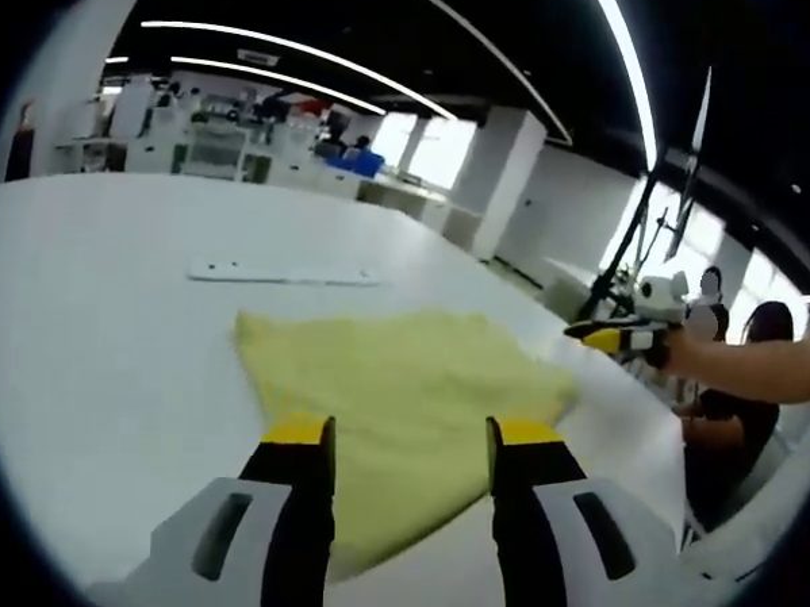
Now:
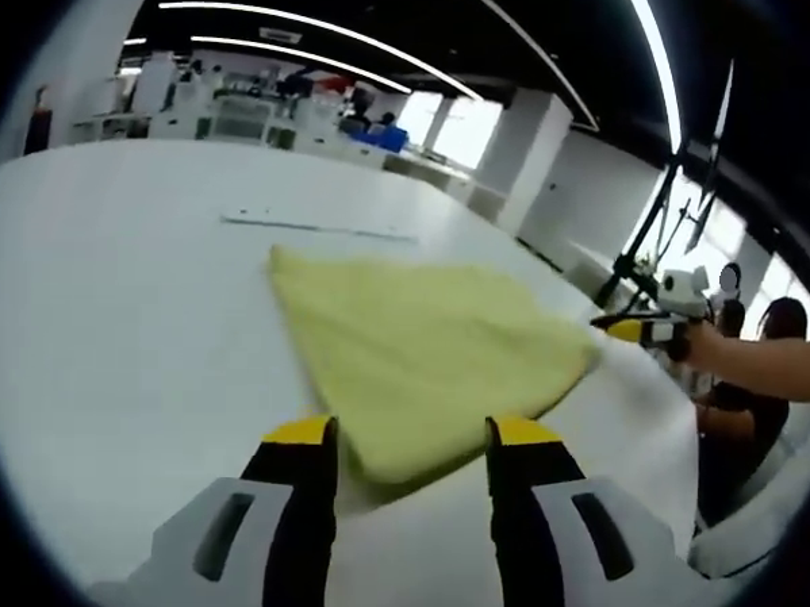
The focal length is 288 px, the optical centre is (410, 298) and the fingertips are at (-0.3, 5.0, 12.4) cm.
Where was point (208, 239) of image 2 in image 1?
[175, 297]
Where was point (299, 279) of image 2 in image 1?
[266, 345]
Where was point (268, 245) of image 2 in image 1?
[234, 308]
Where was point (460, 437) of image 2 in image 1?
[435, 507]
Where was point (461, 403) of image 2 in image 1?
[436, 472]
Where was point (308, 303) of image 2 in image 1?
[277, 375]
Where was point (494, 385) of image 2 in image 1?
[469, 448]
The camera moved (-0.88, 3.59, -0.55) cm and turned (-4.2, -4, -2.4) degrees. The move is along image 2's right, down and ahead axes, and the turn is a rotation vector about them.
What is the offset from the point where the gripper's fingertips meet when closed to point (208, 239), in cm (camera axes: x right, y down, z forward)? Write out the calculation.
Same point in image 1: (175, 297)
Lens distortion: too large to triangulate
Estimated depth ~ 22.8 cm
Right of the camera ~ -19.8 cm
Down from the camera ~ -5.8 cm
Offset = (right, down, depth) - fingertips = (-19.8, -5.8, 22.8) - (-0.3, 5.0, 12.4) = (-19.5, -10.8, 10.4) cm
Is that point where the fingertips would close? no
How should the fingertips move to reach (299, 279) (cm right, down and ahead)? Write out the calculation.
Same point in image 1: (266, 345)
Lens distortion: too large to triangulate
Estimated depth ~ 23.1 cm
Right of the camera ~ -9.4 cm
Down from the camera ~ -1.7 cm
Offset = (right, down, depth) - fingertips = (-9.4, -1.7, 23.1) - (-0.3, 5.0, 12.4) = (-9.1, -6.7, 10.7) cm
Is that point where the fingertips would close? no
